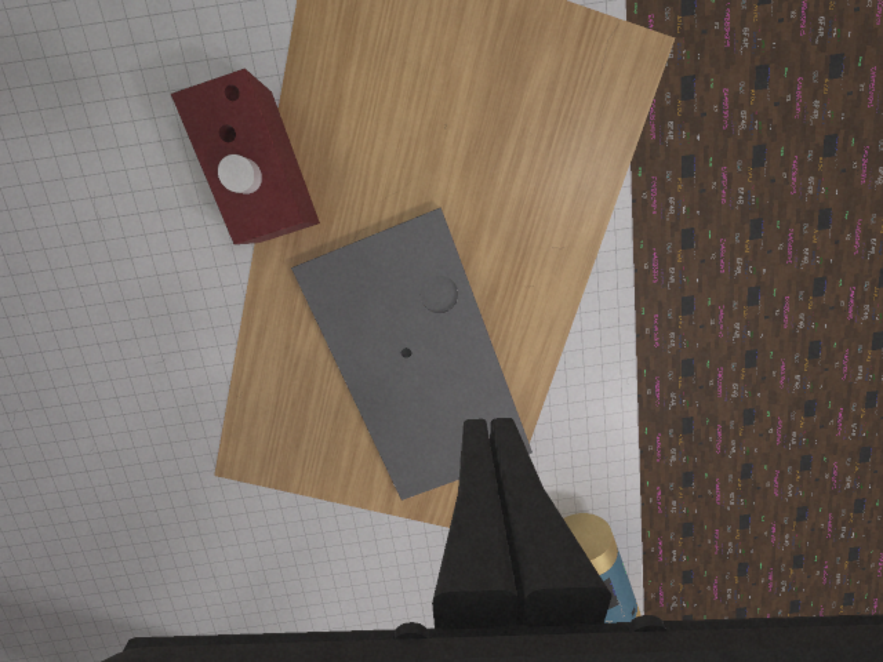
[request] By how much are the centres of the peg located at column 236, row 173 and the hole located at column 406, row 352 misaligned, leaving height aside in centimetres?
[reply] 15cm
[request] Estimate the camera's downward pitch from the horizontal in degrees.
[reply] 76°
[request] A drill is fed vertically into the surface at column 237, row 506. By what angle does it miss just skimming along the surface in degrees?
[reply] 90°
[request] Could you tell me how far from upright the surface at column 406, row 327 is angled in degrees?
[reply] 90°
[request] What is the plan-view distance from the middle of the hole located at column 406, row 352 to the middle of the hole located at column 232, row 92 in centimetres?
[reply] 18cm
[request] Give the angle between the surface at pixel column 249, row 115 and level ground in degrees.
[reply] 0°
